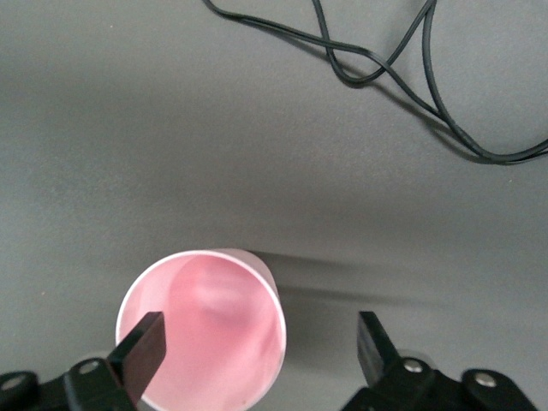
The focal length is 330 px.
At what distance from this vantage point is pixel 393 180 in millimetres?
227

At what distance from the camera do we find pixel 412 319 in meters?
0.225

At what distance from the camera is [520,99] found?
0.224 metres

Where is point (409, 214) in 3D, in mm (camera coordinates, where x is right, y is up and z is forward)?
(91, -5, 226)

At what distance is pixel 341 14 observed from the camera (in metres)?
0.230

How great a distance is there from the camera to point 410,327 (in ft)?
0.739

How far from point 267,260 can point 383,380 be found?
0.137 m

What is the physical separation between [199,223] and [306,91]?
0.119 metres

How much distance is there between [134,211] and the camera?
0.233 metres

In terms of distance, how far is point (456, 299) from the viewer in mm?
224

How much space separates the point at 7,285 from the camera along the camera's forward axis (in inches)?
9.29

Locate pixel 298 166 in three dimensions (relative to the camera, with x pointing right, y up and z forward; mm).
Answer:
(15, 28, 229)

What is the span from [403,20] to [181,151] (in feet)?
0.590

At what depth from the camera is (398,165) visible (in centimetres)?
22.7

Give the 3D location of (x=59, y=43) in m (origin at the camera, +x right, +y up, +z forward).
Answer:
(-0.157, 0.118, 0.237)

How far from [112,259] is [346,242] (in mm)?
164

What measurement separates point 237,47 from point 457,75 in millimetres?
154

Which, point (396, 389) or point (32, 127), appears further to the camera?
point (32, 127)

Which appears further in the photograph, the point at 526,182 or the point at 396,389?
the point at 526,182

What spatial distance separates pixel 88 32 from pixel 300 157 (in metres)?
0.177
